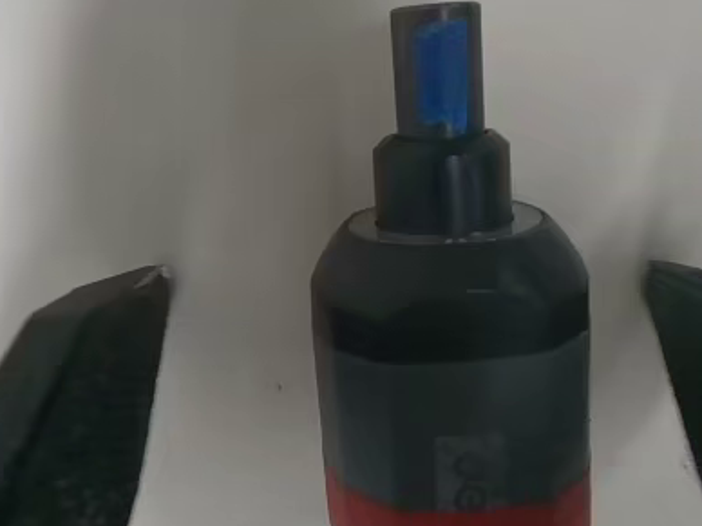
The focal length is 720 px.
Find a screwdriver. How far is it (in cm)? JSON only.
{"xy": [451, 384], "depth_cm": 7.6}
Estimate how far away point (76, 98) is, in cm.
9.5
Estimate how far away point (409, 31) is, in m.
0.078
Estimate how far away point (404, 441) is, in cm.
7.9
